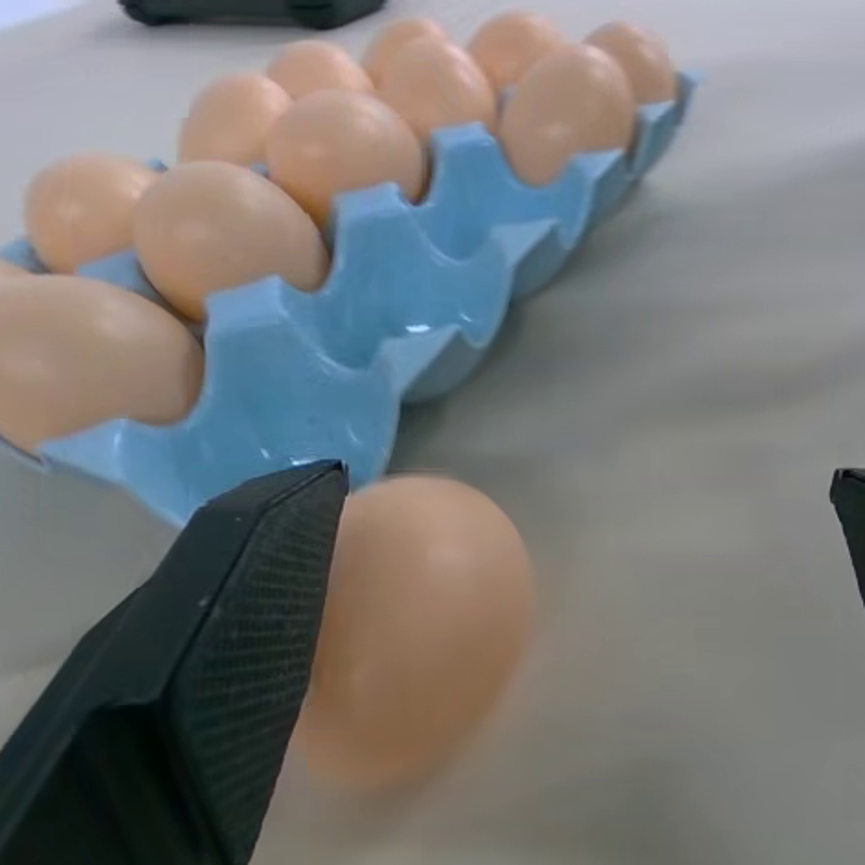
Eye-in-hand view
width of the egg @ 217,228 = 1.6 inches.
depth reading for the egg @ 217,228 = 6.7 inches.
